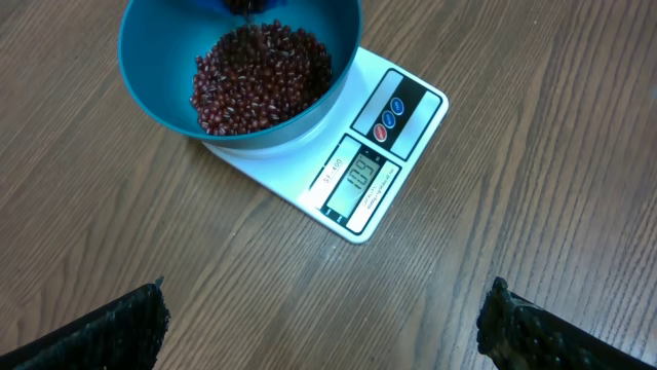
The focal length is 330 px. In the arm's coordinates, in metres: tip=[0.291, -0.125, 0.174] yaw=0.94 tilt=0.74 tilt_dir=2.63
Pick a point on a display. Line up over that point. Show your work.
Display: at (361, 173)
Spot straight below the gripper: (351, 288)
Offset right in the picture ≈ 0.010 m
Offset up in the picture ≈ 0.091 m
Picture right, in the arm's axes = (cos(yaw), sin(yaw)) = (cos(0.94), sin(0.94)) = (0.590, 0.808)
Picture up, in the arm's axes = (-sin(yaw), cos(yaw)) = (-0.808, 0.590)
Move = offset right × picture right + offset up × picture up = 0.010 × (0.590, 0.808) + 0.091 × (-0.808, 0.590) = (-0.068, 0.062) m
Goal = tip + move = (0.291, -0.125) + (-0.068, 0.062) = (0.223, -0.063) m
Distance to move = √((-0.068)² + 0.062²) = 0.092 m
Lined up before moving (within 0.02 m)? 0.092 ≥ 0.02, so no
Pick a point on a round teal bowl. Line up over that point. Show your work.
Round teal bowl: at (171, 31)
Spot straight below the gripper: (351, 288)
Offset right in the picture ≈ -0.140 m
Offset up in the picture ≈ 0.196 m
Picture right, in the arm's axes = (cos(yaw), sin(yaw)) = (cos(0.94), sin(0.94)) = (0.590, 0.808)
Picture up, in the arm's axes = (-sin(yaw), cos(yaw)) = (-0.808, 0.590)
Move = offset right × picture right + offset up × picture up = -0.140 × (0.590, 0.808) + 0.196 × (-0.808, 0.590) = (-0.241, 0.003) m
Goal = tip + move = (0.291, -0.125) + (-0.241, 0.003) = (0.050, -0.122) m
Distance to move = √((-0.241)² + 0.003²) = 0.241 m
Lined up before moving (within 0.02 m)? 0.241 ≥ 0.02, so no
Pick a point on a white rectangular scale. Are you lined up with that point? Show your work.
White rectangular scale: at (336, 171)
Spot straight below the gripper: (351, 288)
Offset right in the picture ≈ -0.011 m
Offset up in the picture ≈ 0.093 m
Picture right, in the arm's axes = (cos(yaw), sin(yaw)) = (cos(0.94), sin(0.94)) = (0.590, 0.808)
Picture up, in the arm's axes = (-sin(yaw), cos(yaw)) = (-0.808, 0.590)
Move = offset right × picture right + offset up × picture up = -0.011 × (0.590, 0.808) + 0.093 × (-0.808, 0.590) = (-0.082, 0.046) m
Goal = tip + move = (0.291, -0.125) + (-0.082, 0.046) = (0.209, -0.079) m
Distance to move = √((-0.082)² + 0.046²) = 0.094 m
Lined up (within 0.02 m)? 0.094 ≥ 0.02, so no
